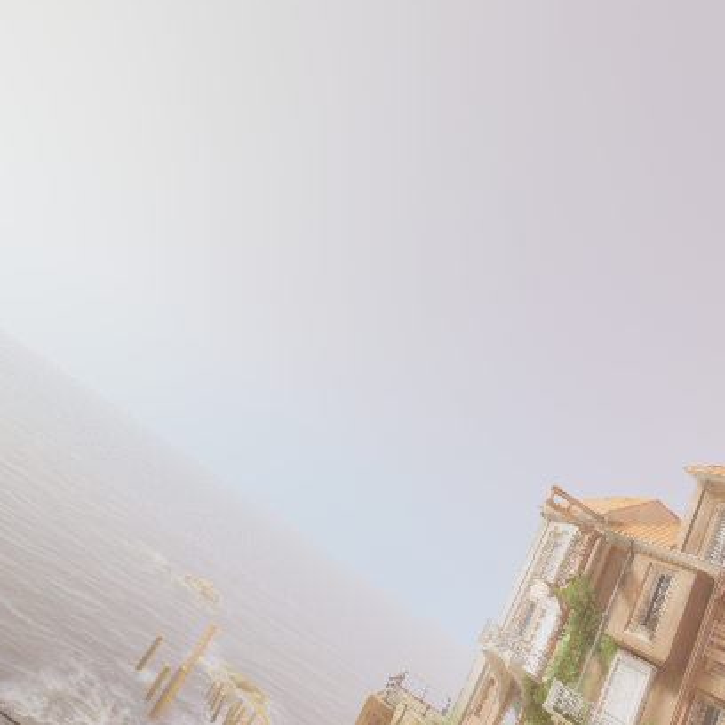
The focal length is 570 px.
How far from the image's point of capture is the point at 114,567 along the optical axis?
56851mm

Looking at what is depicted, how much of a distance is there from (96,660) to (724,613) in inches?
1318

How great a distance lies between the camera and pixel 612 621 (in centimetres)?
2782

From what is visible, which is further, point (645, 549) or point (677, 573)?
point (645, 549)

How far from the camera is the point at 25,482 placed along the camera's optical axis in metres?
64.2

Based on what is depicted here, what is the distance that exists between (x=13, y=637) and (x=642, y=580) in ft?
105

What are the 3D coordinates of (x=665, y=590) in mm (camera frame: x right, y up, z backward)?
(12583, -9484, -27264)

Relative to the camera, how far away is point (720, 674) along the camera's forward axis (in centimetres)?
2475

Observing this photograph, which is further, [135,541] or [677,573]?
[135,541]

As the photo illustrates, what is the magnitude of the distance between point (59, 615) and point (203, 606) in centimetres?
2918

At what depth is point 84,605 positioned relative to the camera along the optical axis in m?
42.4

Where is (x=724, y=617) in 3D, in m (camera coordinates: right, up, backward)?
(13.95, -9.81, -25.63)

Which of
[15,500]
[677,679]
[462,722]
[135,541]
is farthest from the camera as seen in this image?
[135,541]

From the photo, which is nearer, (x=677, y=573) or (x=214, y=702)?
(x=677, y=573)

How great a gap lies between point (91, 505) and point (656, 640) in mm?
71509

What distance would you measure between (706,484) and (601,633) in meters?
8.24

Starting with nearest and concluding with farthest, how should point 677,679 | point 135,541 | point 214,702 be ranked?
1. point 677,679
2. point 214,702
3. point 135,541

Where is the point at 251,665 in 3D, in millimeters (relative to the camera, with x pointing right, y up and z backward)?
(-11486, -29098, -57996)

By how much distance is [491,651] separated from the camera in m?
30.0

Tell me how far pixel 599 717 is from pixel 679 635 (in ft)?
15.2

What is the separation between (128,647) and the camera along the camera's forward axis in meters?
40.9

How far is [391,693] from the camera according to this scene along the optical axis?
31984 mm

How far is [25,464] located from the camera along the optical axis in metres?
72.9
